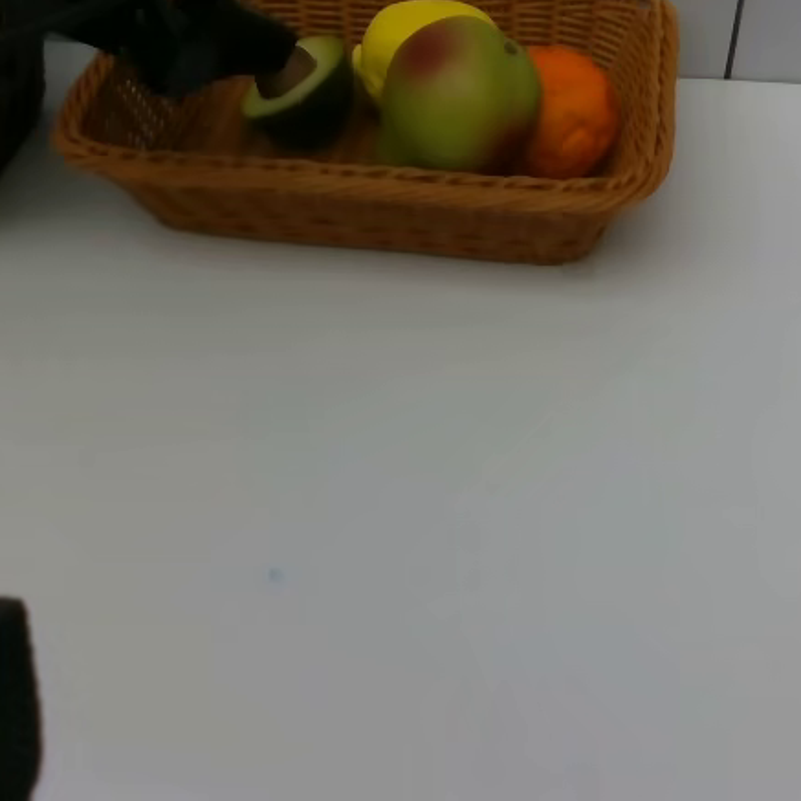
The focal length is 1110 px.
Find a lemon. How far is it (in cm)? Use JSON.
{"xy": [405, 17], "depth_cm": 60.4}
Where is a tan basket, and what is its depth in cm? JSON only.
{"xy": [186, 158], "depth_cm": 53.8}
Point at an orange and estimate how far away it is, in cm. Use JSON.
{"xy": [578, 123], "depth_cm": 56.3}
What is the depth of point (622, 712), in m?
0.408
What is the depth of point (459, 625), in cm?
43.2
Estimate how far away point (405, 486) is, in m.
0.479
